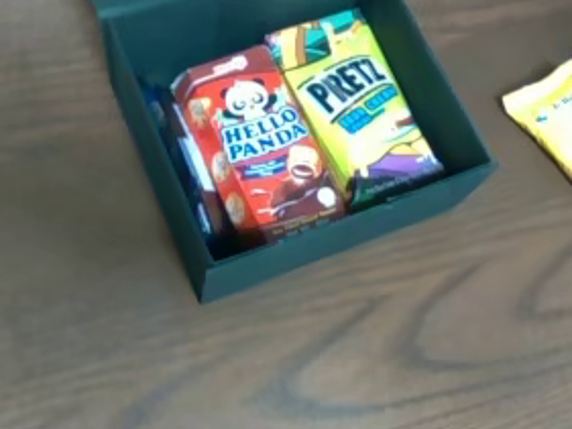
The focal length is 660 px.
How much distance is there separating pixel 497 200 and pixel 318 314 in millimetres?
168

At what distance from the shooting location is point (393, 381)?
0.446 m

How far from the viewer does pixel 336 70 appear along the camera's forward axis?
19.22 inches

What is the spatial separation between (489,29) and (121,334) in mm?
388

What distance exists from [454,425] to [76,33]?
0.397 m

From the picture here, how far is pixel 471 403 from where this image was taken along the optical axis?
0.448 metres

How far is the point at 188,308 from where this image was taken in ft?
1.450

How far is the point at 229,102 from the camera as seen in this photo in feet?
1.483

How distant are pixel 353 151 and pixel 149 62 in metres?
0.159

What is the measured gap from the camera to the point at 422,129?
489 mm

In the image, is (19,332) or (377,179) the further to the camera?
(377,179)

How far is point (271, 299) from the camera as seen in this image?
1.487 ft

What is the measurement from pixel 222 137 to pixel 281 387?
0.170m

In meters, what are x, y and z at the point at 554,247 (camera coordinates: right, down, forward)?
(0.201, 0.025, 0.503)

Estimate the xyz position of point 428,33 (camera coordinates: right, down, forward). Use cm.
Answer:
(11.5, -14.6, 55.8)

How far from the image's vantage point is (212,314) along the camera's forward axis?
1.454 feet

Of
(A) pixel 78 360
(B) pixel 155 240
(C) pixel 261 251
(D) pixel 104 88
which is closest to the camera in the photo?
(C) pixel 261 251

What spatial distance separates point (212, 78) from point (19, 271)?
18.4 cm

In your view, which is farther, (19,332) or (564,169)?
(564,169)

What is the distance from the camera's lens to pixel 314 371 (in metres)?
0.440

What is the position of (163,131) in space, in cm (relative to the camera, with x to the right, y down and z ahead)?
(-8.4, -5.6, 45.7)

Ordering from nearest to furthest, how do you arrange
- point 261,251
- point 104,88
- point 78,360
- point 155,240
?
point 261,251
point 78,360
point 155,240
point 104,88
